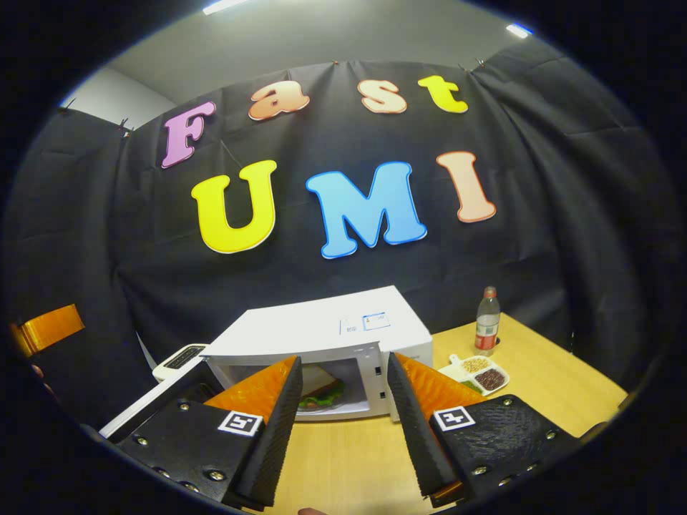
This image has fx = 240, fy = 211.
**Question:** What's the distance to pixel (271, 132) from the camera position (millimeters)? Reply in plain English.
**Answer:** Relative to the camera, pixel (271, 132) sits at a depth of 626 mm.

**Question:** Estimate depth: pixel (255, 197). Use millimeters. Reply in plain English.
**Answer:** In this image, the depth of pixel (255, 197) is roughly 639 mm.

**Question:** Distance between pixel (271, 132) and pixel (230, 155) please
Use millimeters. Reply in plain English.
**Answer:** The distance from pixel (271, 132) to pixel (230, 155) is 160 mm.

**Question:** How far does the camera sit from pixel (356, 120) (millimeters)? Reply in plain English.
**Answer:** From where the picture was taken, pixel (356, 120) is about 650 mm away.

**Question:** If I'm looking through this camera, how far away is pixel (383, 188) (millimeters)? Reply in plain English.
**Answer:** In camera coordinates, pixel (383, 188) has a depth of 684 mm.

